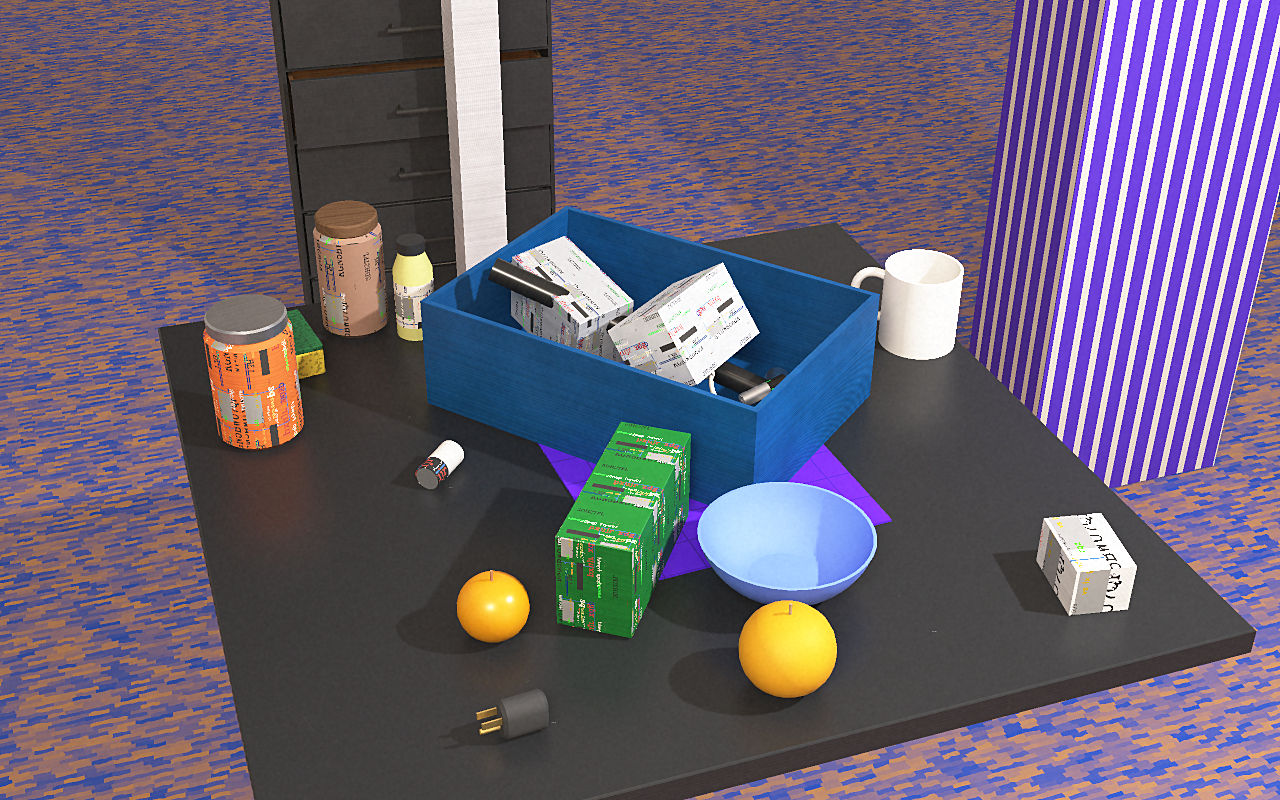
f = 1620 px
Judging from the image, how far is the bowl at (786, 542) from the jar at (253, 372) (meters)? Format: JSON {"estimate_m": 0.53}
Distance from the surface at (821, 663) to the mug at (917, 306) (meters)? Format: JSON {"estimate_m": 0.57}
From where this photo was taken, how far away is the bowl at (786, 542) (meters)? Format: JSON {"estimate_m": 1.47}
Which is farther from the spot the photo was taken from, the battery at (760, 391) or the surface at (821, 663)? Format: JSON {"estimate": "battery at (760, 391)"}
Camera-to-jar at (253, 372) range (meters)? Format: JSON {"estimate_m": 1.55}
